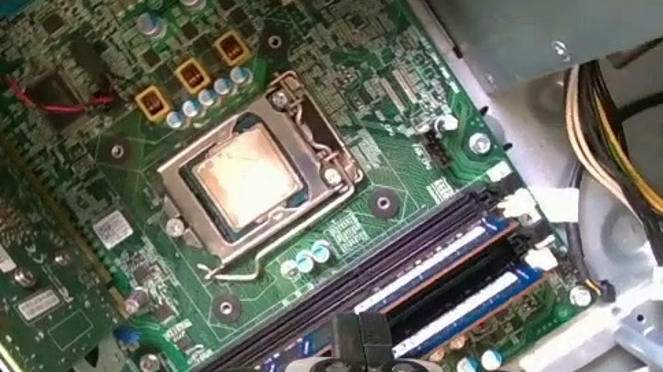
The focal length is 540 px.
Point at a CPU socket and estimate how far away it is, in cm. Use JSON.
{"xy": [262, 177], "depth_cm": 20.7}
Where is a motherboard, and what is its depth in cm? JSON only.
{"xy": [195, 140], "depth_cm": 20.8}
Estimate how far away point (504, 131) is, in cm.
21.7
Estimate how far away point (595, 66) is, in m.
0.193
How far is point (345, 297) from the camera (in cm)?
20.7
